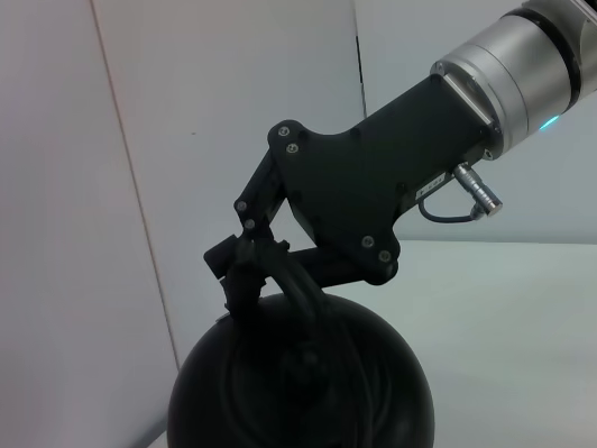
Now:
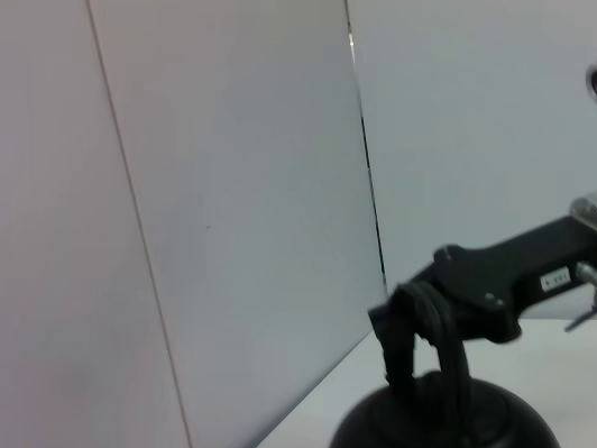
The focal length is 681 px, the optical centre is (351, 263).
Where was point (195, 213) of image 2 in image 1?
[180, 118]
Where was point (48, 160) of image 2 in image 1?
[23, 49]
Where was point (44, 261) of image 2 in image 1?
[20, 157]
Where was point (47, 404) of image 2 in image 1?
[27, 306]
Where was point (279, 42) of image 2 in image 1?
out of view
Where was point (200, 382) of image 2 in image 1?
[185, 292]
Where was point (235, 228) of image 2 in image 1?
[221, 137]
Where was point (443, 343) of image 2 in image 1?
moved
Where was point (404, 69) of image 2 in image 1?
out of view
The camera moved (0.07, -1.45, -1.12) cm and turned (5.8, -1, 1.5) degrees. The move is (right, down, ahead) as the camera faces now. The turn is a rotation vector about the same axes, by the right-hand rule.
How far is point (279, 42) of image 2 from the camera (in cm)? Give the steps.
Same point in image 1: out of view, so can't triangulate
Depth ≈ 68.1 cm
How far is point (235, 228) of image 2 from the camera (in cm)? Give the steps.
Same point in image 1: (221, 137)
Lens distortion: small
Corrected for the turn = (221, 137) rotated by (-5.8, 1, -1.5) degrees = (233, 211)
Parallax in y = 211 − 228 = -17 px
Pixels from centre = 211 − 263 = -52 px
Depth = (focal length × move down − pixels from centre × move ahead) ÷ parallax = (681 × (-1.45) − (-52) × (-1.12)) ÷ (-17) = (-987.45 − 58.24) ÷ (-17) = -1045.69 ÷ (-17) = 61.5 cm
